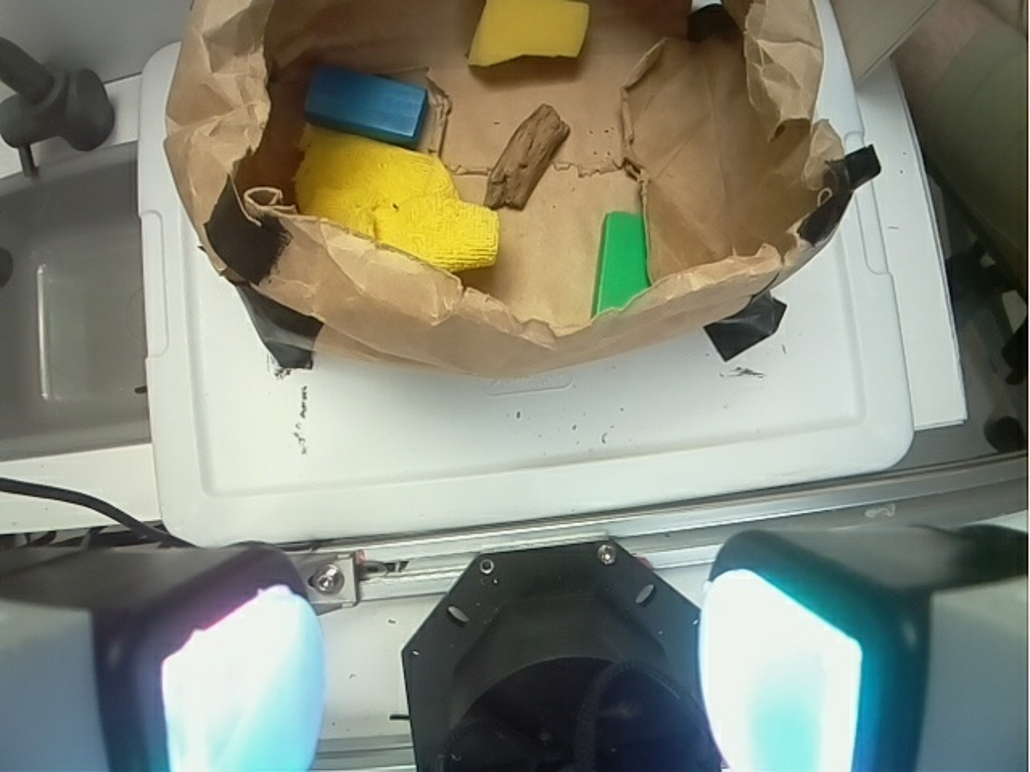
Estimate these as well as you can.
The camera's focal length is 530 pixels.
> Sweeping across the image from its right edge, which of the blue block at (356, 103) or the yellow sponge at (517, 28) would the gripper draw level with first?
the yellow sponge
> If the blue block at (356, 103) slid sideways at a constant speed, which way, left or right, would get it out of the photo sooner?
left
